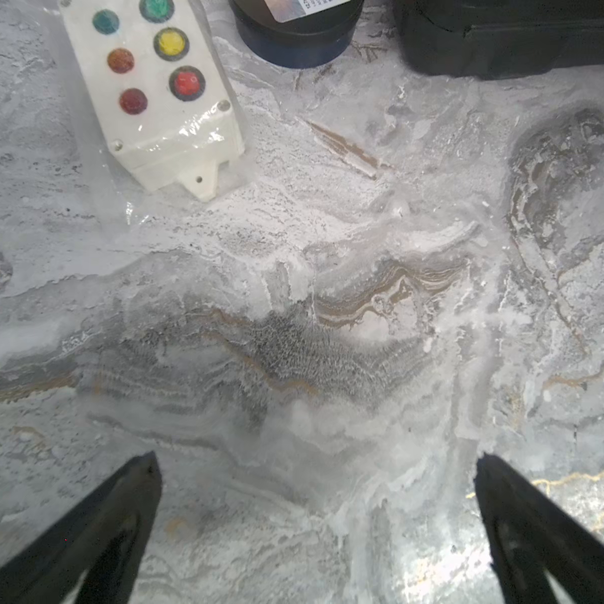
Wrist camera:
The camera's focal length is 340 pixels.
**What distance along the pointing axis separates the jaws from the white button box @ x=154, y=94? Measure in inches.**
4.3

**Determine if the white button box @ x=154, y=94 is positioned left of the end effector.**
Yes.

